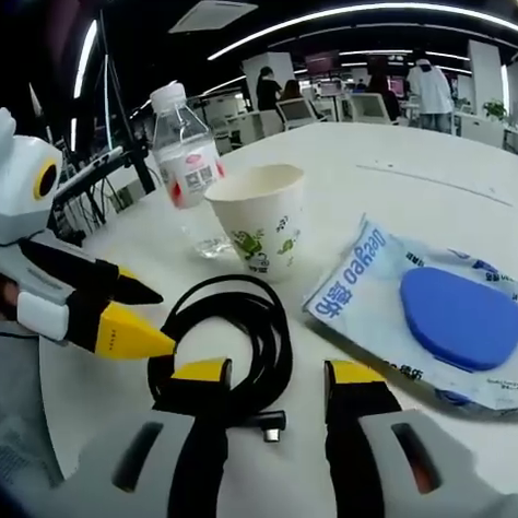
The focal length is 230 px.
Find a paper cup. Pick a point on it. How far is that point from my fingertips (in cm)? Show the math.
Where the fingertips would meet: at (293, 352), depth ≈ 12.8 cm
Paper cup: at (258, 201), depth ≈ 13.7 cm
Ahead = object depth - fingertip depth = 13.7 - 12.8 = 0.9 cm
Right of the fingertips ≈ -2.1 cm
Down from the fingertips ≈ -9.0 cm
Distance = √(ahead² + right² + down²) = √(0.9² + (-2.1)² + (-9.0)²) = 9.3 cm
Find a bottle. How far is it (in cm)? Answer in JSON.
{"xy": [185, 151], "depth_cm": 16.9}
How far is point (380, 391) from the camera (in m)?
0.071
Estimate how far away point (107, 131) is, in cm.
34.1
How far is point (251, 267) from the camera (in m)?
0.182
